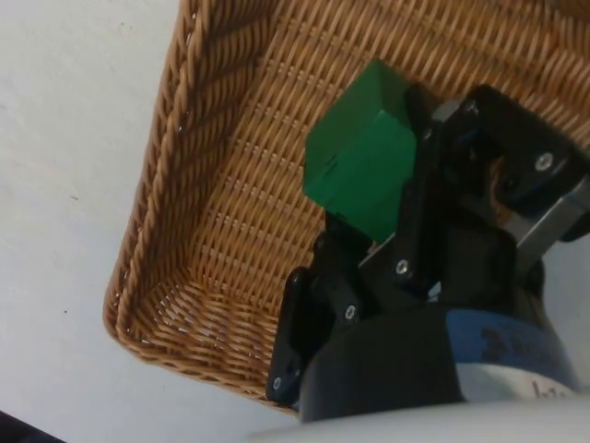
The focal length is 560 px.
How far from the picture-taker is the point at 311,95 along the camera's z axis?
0.965ft

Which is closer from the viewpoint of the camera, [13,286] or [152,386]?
[13,286]

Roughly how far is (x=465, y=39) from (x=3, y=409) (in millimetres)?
525

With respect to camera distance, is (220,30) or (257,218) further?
(257,218)

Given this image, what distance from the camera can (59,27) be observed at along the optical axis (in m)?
0.314

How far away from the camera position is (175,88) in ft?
0.807

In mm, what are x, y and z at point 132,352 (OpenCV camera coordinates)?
(-102, 75, 349)

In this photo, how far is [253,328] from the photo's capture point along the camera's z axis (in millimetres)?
377

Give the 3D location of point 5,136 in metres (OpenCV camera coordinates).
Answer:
(-0.186, -0.061, 0.361)

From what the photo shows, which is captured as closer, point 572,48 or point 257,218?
point 572,48

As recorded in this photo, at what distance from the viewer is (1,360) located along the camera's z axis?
1.634ft

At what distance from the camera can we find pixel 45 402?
0.523m

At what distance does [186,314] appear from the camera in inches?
14.56

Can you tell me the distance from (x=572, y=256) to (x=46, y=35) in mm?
326

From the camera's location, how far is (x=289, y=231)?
0.342 meters

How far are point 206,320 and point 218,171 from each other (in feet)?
0.344

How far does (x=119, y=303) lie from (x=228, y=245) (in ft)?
0.240

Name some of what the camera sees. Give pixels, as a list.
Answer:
- block [362,165]
